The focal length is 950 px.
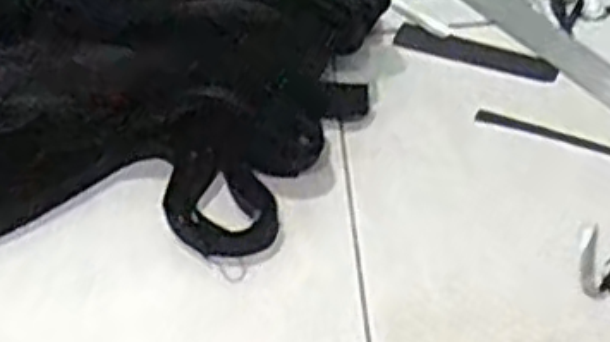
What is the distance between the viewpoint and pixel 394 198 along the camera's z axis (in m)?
0.710

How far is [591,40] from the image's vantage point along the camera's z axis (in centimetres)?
79.4

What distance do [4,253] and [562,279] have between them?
393mm

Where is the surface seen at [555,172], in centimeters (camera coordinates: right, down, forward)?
(19.0, 0.1, 71.3)

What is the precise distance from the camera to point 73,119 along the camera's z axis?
732 mm

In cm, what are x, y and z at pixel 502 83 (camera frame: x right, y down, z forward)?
(16.0, -7.1, 76.7)

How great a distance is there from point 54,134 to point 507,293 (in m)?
0.355

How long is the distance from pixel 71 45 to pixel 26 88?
4.8 centimetres

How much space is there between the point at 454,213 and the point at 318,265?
0.110m

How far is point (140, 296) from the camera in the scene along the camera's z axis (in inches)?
26.07

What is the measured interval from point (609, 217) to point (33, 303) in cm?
40.8

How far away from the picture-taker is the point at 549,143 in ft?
2.397

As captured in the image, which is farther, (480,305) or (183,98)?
(183,98)

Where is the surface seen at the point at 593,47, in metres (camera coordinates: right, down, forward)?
(0.242, -0.104, 0.789)

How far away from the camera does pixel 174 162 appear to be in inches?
28.09

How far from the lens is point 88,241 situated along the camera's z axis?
68.6cm

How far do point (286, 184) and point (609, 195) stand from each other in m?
0.238

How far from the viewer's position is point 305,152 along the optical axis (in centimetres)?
72.2

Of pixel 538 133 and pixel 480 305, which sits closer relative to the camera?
pixel 480 305

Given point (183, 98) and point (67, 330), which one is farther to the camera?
point (183, 98)

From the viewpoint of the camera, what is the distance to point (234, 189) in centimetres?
70.1
